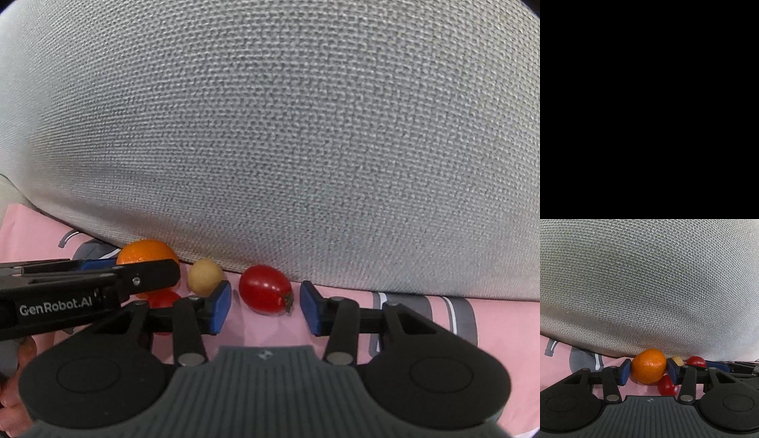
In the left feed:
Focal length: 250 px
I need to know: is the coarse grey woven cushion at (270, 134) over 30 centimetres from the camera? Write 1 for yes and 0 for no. 0
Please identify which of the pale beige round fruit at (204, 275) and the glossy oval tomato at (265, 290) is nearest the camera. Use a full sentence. Of the pale beige round fruit at (204, 275) and the glossy oval tomato at (265, 290), the camera is closer to the glossy oval tomato.
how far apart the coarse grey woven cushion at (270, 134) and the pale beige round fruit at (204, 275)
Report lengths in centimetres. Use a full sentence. Going straight from the coarse grey woven cushion at (270, 134) to the pale beige round fruit at (204, 275) covers 9.8 centimetres.
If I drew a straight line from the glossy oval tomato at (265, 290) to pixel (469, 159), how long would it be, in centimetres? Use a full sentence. A straight line from the glossy oval tomato at (265, 290) to pixel (469, 159) would be 12.6 centimetres long.
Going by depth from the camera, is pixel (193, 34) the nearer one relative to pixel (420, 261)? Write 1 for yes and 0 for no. 1
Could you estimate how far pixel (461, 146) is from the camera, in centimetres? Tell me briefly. The scene depth at pixel (461, 146) is 8.5 centimetres.
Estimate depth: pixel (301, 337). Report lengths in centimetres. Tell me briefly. In camera coordinates, pixel (301, 337) has a depth of 14.7 centimetres.
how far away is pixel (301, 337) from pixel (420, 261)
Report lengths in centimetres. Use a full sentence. Measured in 3D, the distance from pixel (420, 261) to pixel (301, 337) is 9.0 centimetres.
